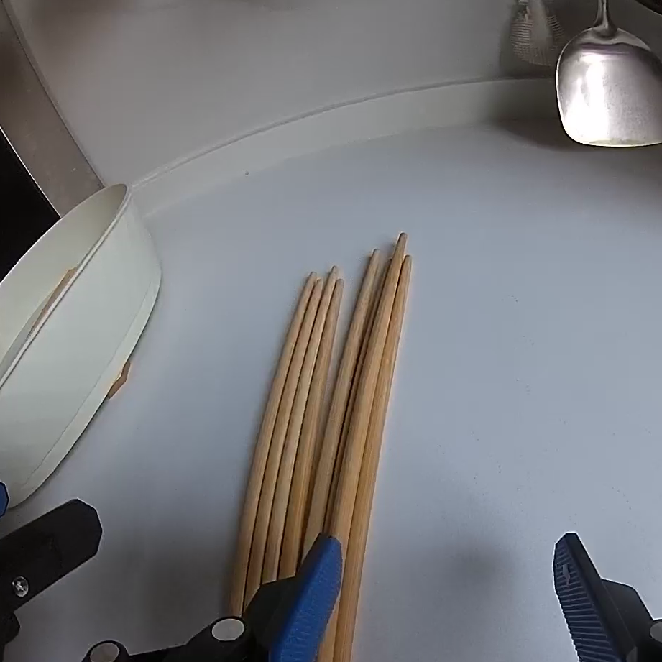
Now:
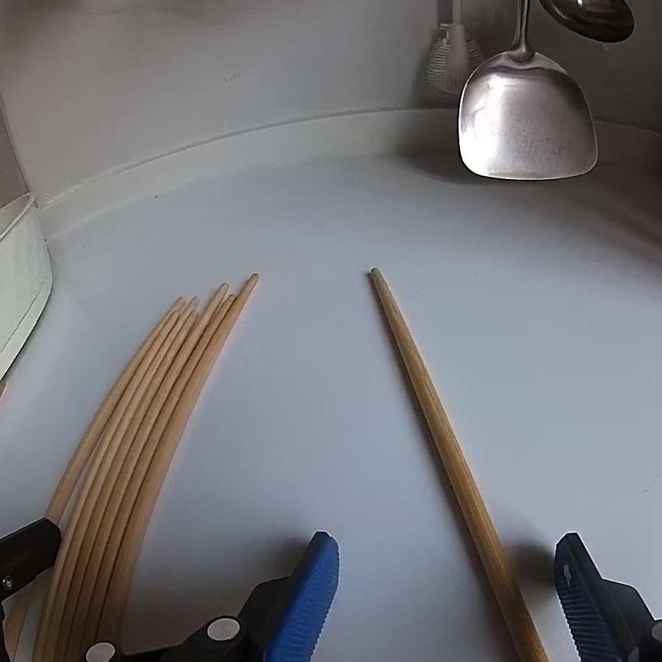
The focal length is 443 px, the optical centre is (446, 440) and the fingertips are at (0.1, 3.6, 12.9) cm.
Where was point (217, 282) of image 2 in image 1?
[361, 248]
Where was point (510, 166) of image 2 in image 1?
[607, 134]
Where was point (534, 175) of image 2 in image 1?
[629, 142]
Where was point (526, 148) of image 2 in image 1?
[619, 117]
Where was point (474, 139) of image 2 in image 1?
[572, 110]
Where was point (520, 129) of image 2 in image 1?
[612, 99]
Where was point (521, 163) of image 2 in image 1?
[617, 131]
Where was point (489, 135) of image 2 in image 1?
[585, 106]
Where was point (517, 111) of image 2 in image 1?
[608, 84]
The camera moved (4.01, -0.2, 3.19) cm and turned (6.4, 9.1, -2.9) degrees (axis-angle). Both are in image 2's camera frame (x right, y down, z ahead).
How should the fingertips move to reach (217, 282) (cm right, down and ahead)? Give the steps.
Same point in image 1: (361, 248)
Lens distortion: too large to triangulate
Estimated depth ≈ 20.6 cm
Right of the camera ≈ -12.5 cm
Down from the camera ≈ -8.5 cm
From the fingertips = (right, down, depth) − fingertips = (-12.5, -8.5, 20.6) − (0.1, 3.6, 12.9) = (-12.6, -12.1, 7.7) cm
Between the fingers? no
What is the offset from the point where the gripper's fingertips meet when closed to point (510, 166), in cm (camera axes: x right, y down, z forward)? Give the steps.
Same point in image 1: (607, 134)
Lens distortion: too large to triangulate
Estimated depth ≈ 24.8 cm
Right of the camera ≈ 4.2 cm
Down from the camera ≈ -17.9 cm
From the fingertips = (right, down, depth) − fingertips = (4.2, -17.9, 24.8) − (0.1, 3.6, 12.9) = (4.1, -21.5, 11.9) cm
Between the fingers? no
